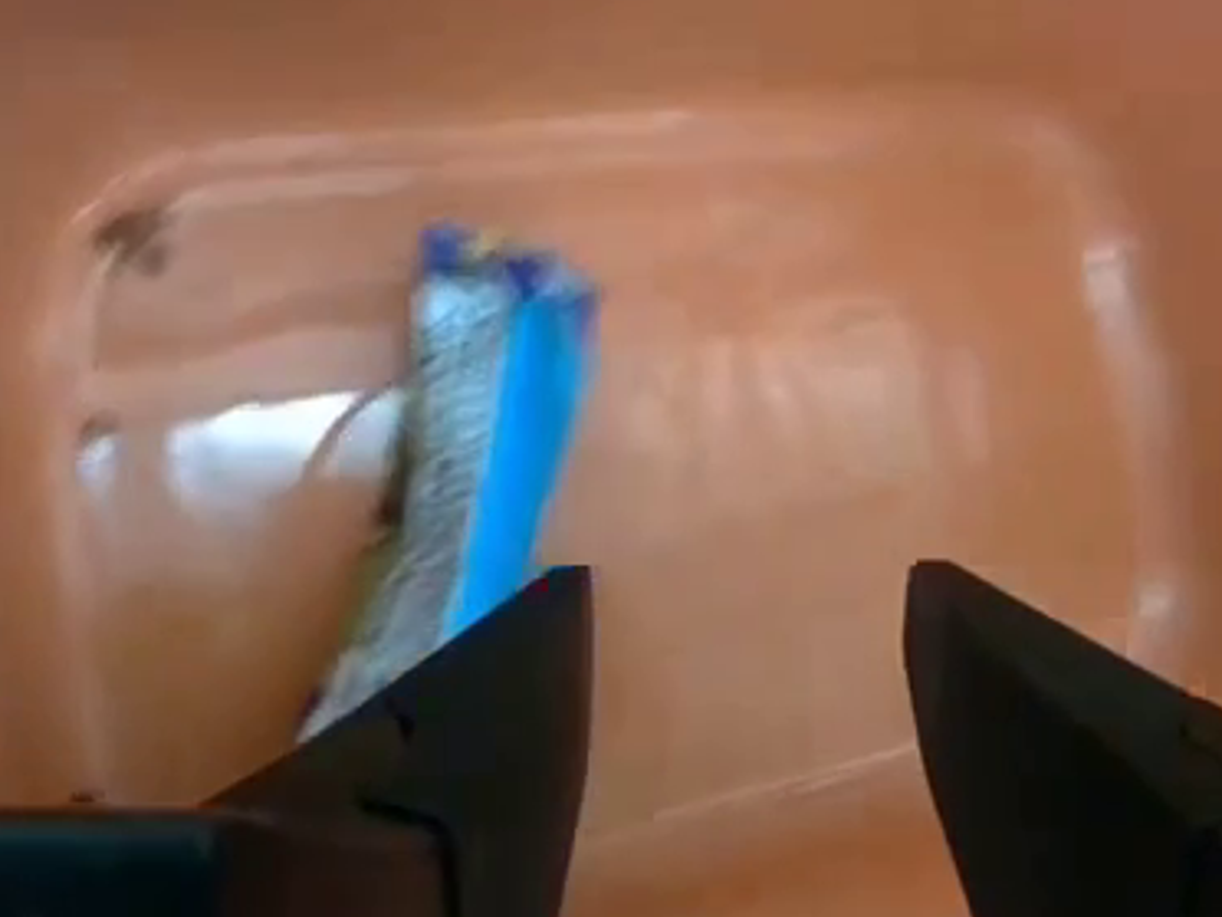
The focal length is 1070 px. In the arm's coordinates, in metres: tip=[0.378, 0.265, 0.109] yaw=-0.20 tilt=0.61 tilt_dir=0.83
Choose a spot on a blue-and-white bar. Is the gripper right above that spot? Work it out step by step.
Blue-and-white bar: pixel (464, 471)
Going straight down, the gripper lands at: (526, 610)
Offset right in the image ~ -0.016 m
Offset up in the image ~ 0.025 m
Image right, in the arm's axes = (cos(yaw), sin(yaw)) = (cos(-0.20), sin(-0.20)) = (0.980, -0.199)
Image up, in the arm's axes = (-sin(yaw), cos(yaw)) = (0.199, 0.980)
Move = offset right * image right + offset up * image up = -0.016 * (0.980, -0.199) + 0.025 * (0.199, 0.980) = (-0.011, 0.028) m
New position = tip + move = (0.378, 0.265) + (-0.011, 0.028) = (0.367, 0.293) m
Distance to move = sqrt((-0.011)**2 + 0.028**2) = 0.030 m
Lined up (within 0.02 m)? 0.030 >= 0.02, so no
